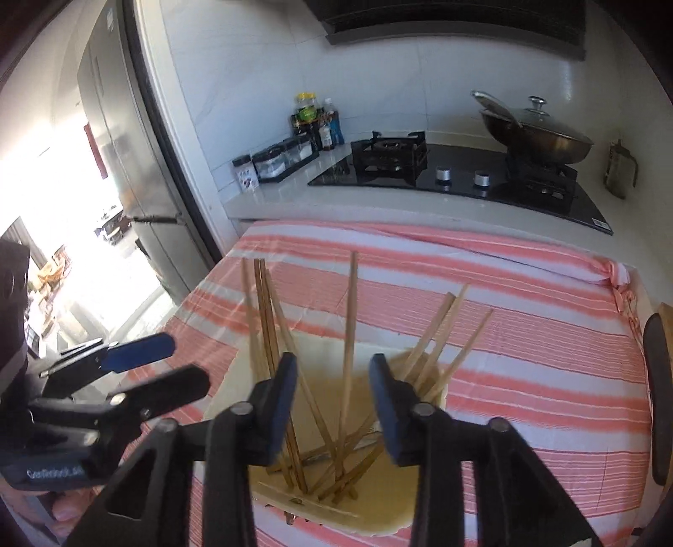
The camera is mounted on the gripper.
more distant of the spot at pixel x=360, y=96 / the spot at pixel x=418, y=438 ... The spot at pixel x=360, y=96
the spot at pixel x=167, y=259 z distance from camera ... 1122 mm
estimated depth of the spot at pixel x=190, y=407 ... 294 mm
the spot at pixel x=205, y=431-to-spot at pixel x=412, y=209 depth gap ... 373 mm
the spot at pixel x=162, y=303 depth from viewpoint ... 2504 mm
